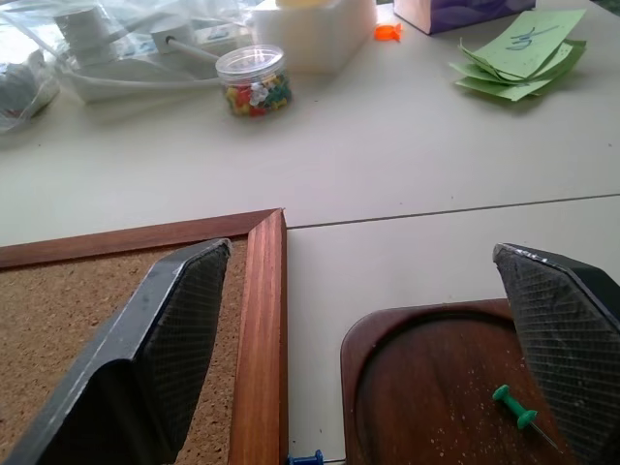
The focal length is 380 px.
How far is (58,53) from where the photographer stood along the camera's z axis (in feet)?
1.298

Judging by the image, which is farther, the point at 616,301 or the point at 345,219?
the point at 345,219

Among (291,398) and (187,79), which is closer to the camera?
(291,398)

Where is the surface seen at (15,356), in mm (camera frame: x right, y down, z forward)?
(-135, 58, 176)

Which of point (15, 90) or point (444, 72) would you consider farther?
point (15, 90)

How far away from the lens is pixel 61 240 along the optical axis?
0.227m

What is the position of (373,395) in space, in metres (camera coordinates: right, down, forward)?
(0.027, 0.064, 0.150)

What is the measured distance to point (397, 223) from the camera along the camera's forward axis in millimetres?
223

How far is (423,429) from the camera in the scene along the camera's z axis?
0.455 feet

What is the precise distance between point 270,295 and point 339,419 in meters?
0.061

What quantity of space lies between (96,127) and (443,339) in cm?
37.5

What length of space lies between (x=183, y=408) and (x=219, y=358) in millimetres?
95

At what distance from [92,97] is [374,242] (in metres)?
0.376

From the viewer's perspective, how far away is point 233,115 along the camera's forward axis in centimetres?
35.3

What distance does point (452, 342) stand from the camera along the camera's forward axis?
0.160 m

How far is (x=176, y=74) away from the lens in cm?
40.4

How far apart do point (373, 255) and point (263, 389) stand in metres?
0.095

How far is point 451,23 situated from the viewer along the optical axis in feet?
1.379

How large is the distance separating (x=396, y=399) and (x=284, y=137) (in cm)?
22.4

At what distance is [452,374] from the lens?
15.1cm

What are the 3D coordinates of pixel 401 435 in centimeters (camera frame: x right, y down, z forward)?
(3.5, 7.4, 13.9)

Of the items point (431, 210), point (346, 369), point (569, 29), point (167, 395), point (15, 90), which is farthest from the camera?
point (15, 90)

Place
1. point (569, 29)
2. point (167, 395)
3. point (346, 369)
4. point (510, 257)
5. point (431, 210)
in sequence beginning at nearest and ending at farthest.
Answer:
point (167, 395) < point (510, 257) < point (346, 369) < point (431, 210) < point (569, 29)
